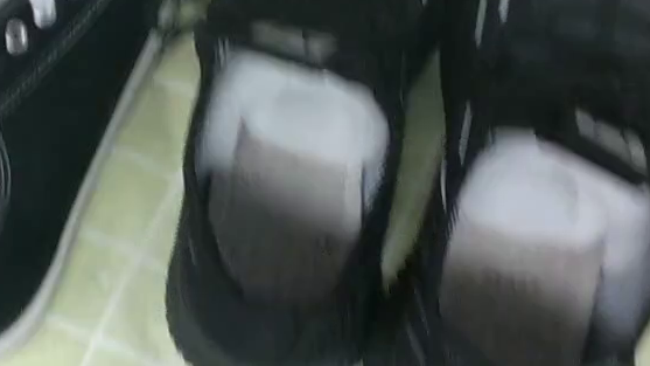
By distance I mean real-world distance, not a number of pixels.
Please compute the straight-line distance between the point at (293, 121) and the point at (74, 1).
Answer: 10.2 cm
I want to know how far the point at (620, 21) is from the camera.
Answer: 39.3 cm
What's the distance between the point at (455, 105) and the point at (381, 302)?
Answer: 8.0 cm
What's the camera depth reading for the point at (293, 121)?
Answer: 41.7 cm
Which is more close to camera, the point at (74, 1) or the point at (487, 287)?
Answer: the point at (487, 287)
